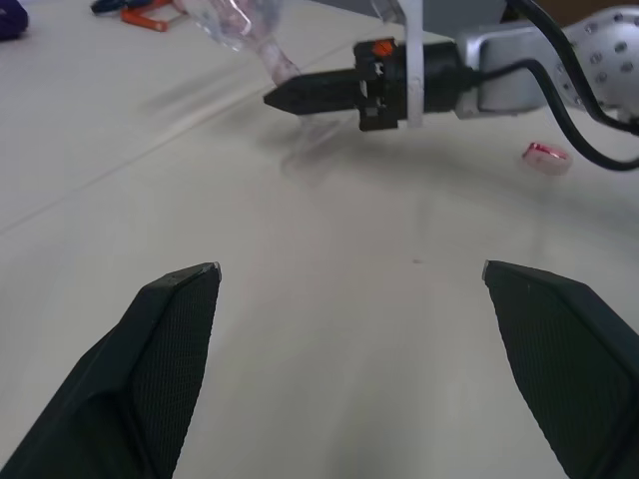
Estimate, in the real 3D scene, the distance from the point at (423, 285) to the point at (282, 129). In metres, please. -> 0.201 meters or so.
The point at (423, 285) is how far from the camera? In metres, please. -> About 0.237 meters from the camera.
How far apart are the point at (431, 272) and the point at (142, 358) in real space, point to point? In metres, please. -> I get 0.207 meters.
